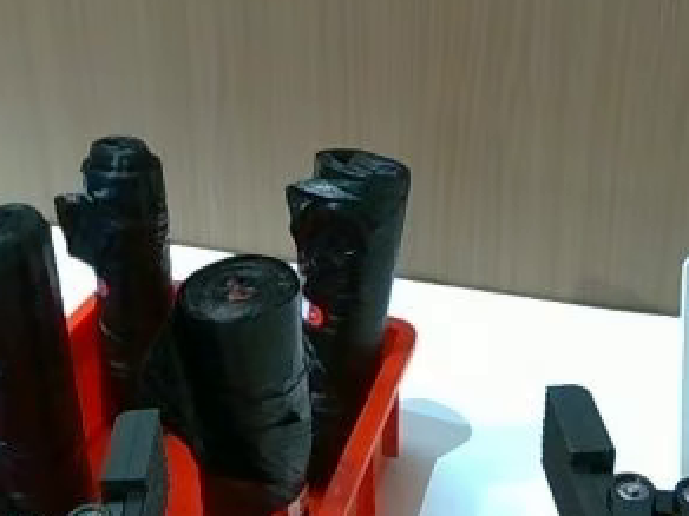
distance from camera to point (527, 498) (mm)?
About 478 mm.
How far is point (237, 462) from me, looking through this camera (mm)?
It's 339 mm away.
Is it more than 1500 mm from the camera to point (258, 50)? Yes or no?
No.
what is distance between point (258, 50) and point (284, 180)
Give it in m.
Roughly 0.096 m in a straight line.
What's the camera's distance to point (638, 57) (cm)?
Close to 54.7 cm.
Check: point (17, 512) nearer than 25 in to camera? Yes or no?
Yes.
